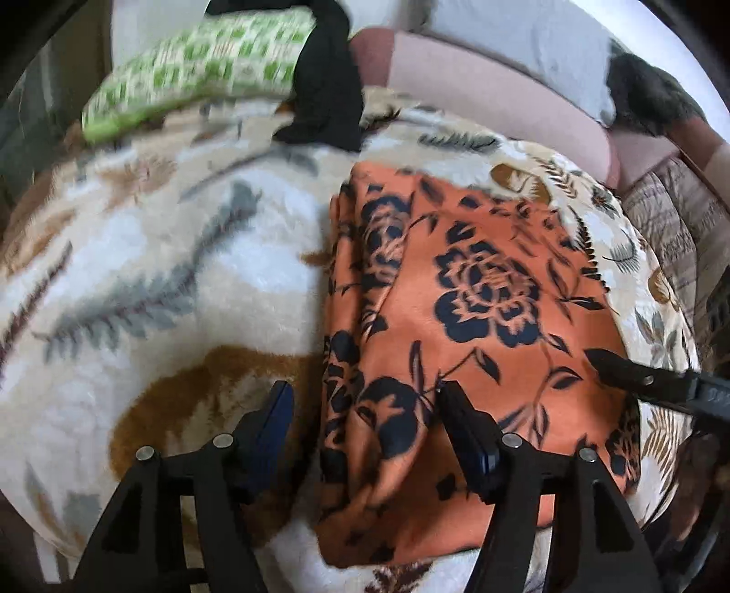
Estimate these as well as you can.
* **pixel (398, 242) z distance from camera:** 149 mm
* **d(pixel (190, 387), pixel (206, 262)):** 81 mm
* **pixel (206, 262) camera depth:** 161 mm
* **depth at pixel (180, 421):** 122 mm
